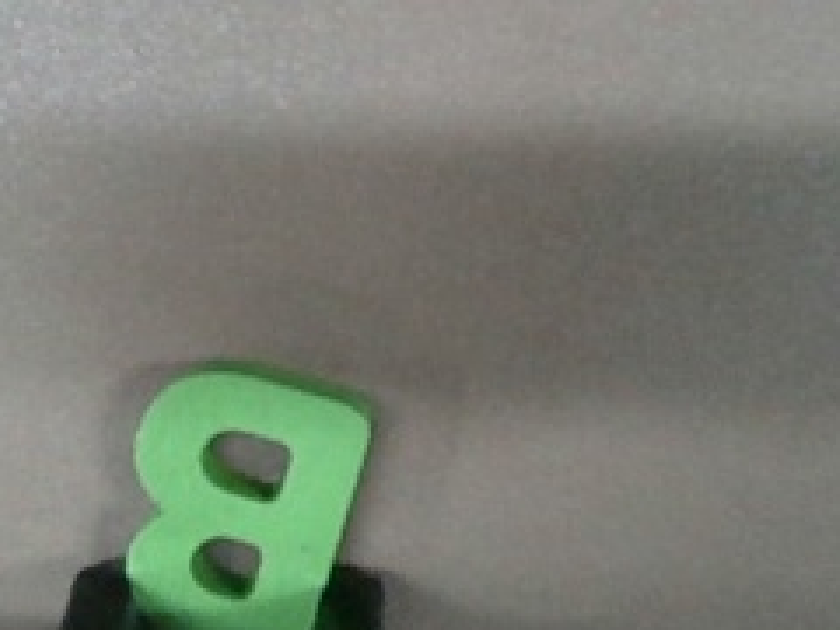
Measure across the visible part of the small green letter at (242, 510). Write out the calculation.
Physical size: about 2.3 cm
Endpoints: (141, 482), (340, 539)
Size in pixels = sqrt((340 - 141)^2 + (539 - 482)^2) = 207 px
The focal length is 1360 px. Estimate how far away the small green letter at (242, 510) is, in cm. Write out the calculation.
Distance = focal length * physical size / size in pixels = 1360 * 2.3 / 207 = 15.1 cm
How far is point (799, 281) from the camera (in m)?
0.16
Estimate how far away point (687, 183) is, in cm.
15.6
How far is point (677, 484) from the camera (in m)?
0.16
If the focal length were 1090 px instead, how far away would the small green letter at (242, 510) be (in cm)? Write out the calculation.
Distance = focal length * physical size / size in pixels = 1090 * 2.3 / 207 = 12.1 cm
